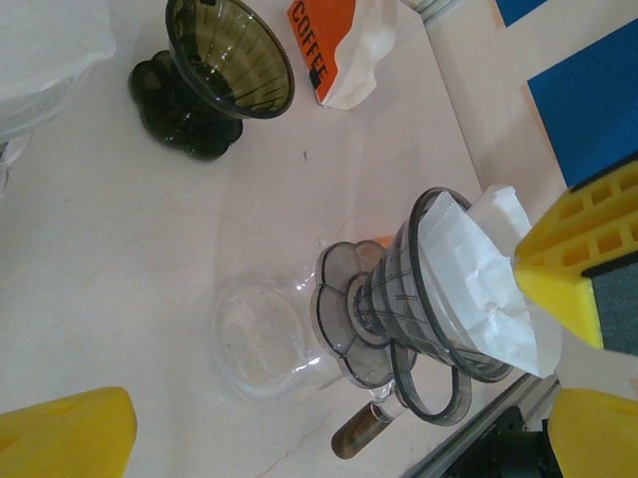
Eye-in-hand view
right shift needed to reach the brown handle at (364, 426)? Yes.
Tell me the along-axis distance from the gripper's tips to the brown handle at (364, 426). Roughly 14 centimetres.
